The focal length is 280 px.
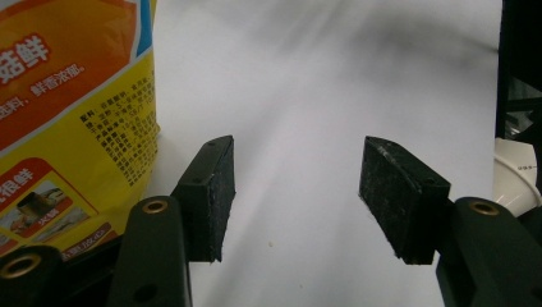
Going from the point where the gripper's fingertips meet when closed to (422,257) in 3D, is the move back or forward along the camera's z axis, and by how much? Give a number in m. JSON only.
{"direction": "back", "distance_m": 0.034}

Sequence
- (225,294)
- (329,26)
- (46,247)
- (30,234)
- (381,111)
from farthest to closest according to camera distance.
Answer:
1. (329,26)
2. (381,111)
3. (225,294)
4. (30,234)
5. (46,247)

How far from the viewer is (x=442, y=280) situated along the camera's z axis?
0.070m

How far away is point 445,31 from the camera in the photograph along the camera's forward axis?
12.41 inches

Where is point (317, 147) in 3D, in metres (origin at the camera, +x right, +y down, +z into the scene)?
(0.035, -0.004, 0.209)

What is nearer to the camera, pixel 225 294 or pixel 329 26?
pixel 225 294

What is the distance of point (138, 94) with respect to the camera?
0.304 feet

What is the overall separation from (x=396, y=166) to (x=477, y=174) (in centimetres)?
20.2

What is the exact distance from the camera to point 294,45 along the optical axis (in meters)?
0.255

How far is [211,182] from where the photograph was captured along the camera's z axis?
7.7 centimetres

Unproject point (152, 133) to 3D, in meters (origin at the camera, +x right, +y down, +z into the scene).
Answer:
(-0.046, -0.008, 0.108)

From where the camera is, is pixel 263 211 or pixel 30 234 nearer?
pixel 30 234

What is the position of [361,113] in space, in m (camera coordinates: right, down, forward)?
(0.076, -0.034, 0.234)

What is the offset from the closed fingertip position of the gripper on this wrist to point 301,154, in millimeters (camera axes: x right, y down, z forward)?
(12, -2, 91)

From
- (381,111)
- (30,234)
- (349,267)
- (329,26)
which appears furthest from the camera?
(329,26)

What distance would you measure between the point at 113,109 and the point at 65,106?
0.014 meters

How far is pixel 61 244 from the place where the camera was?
0.316 feet

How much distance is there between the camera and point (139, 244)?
0.058 meters

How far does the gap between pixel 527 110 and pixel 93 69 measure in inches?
61.79

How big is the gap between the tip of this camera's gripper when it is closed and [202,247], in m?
0.051

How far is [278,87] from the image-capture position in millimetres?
227

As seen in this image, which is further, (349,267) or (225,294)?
(349,267)

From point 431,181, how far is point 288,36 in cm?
22.0

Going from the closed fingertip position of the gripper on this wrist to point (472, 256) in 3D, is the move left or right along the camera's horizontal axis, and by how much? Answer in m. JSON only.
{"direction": "right", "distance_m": 0.032}

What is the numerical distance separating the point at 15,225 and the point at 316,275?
143 millimetres

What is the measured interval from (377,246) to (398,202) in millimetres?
118

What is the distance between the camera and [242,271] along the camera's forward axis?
15.8 cm
